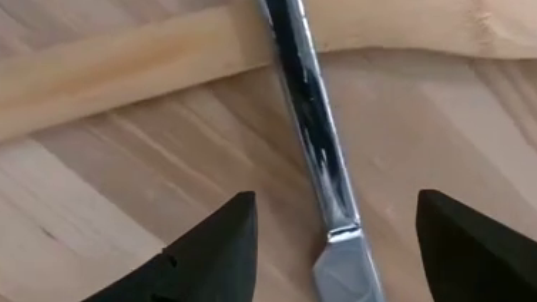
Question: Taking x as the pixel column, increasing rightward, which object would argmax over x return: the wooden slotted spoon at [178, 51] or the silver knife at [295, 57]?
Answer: The silver knife.

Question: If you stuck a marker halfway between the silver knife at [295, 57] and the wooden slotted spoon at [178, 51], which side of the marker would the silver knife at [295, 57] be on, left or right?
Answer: Right.

